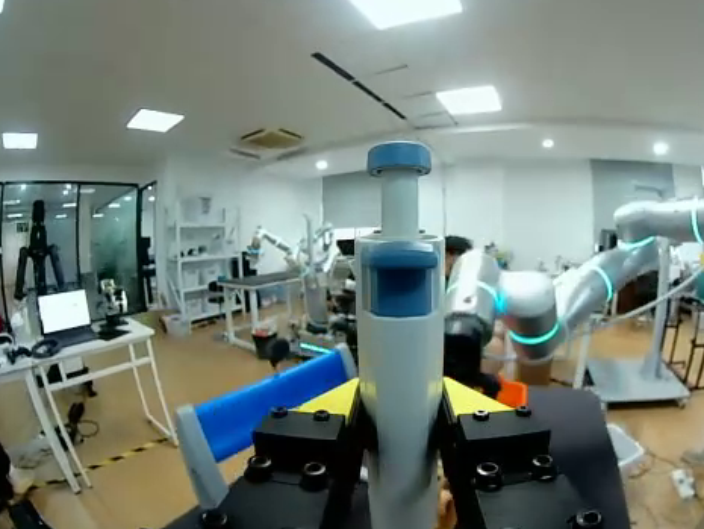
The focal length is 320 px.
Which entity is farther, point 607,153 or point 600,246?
point 600,246

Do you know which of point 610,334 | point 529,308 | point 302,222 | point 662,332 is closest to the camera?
point 529,308

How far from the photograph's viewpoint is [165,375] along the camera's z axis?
2598mm

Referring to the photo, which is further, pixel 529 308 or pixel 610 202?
pixel 610 202

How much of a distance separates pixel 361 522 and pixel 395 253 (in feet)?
1.718

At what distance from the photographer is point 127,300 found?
4.771 meters

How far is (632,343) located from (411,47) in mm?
3776

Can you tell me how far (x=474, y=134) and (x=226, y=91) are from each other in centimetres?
301.3

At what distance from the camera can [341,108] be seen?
326.2 centimetres

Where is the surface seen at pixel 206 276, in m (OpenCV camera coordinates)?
(-2.283, 0.190, 4.674)

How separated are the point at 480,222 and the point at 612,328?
9.303 feet

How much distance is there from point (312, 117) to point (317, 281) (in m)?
1.894

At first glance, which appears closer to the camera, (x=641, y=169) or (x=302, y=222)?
(x=641, y=169)

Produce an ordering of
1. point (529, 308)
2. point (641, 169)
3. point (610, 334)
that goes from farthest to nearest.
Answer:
point (641, 169) → point (610, 334) → point (529, 308)

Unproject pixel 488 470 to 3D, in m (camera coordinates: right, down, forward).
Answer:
(0.032, 0.053, 0.064)

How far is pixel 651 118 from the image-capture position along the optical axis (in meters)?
2.183

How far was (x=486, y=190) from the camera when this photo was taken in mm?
5050

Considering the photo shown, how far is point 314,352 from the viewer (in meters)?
2.956

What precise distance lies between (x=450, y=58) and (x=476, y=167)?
3303mm

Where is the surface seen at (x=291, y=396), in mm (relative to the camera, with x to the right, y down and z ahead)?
(-86, 177, 407)

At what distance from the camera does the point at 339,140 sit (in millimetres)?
4434

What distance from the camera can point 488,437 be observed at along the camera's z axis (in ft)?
0.230

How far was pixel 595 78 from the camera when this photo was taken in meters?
1.860
